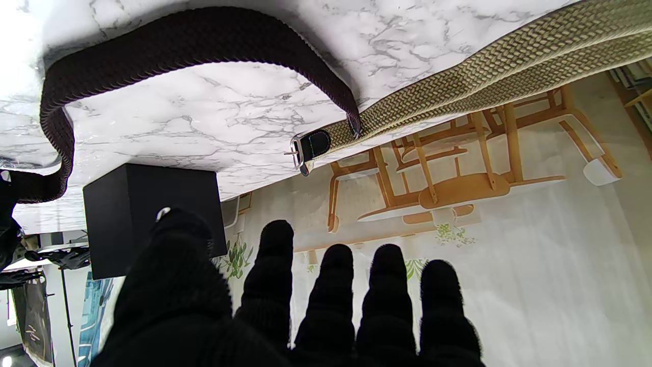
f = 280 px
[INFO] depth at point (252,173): 54.4 cm
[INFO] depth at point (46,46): 15.6 cm
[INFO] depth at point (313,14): 17.3 cm
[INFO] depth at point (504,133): 58.3 cm
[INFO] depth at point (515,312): 53.1 cm
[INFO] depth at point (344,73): 24.7 cm
